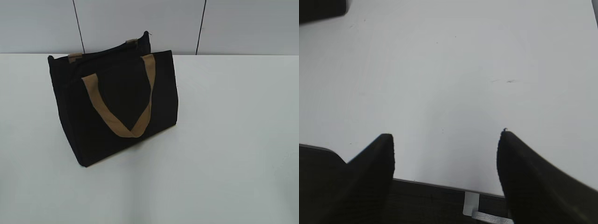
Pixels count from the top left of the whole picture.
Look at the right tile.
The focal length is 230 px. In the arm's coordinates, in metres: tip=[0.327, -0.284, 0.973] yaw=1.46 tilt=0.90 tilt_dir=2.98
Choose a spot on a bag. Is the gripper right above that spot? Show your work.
Bag: pixel (322, 9)
Spot straight below the gripper: (428, 212)
Gap right in the picture ~ -0.192 m
Gap up in the picture ~ 0.290 m
Picture right, in the arm's axes = (cos(yaw), sin(yaw)) = (cos(1.46), sin(1.46)) = (0.111, 0.994)
Picture up, in the arm's axes = (-sin(yaw), cos(yaw)) = (-0.994, 0.111)
Move = gap right * picture right + gap up * picture up = -0.192 * (0.111, 0.994) + 0.290 * (-0.994, 0.111) = (-0.310, -0.159) m
Target = tip + move = (0.327, -0.284) + (-0.310, -0.159) = (0.017, -0.443) m
Length of the move = sqrt((-0.310)**2 + (-0.159)**2) = 0.348 m
Lined up (within 0.02 m)? 0.348 >= 0.02, so no
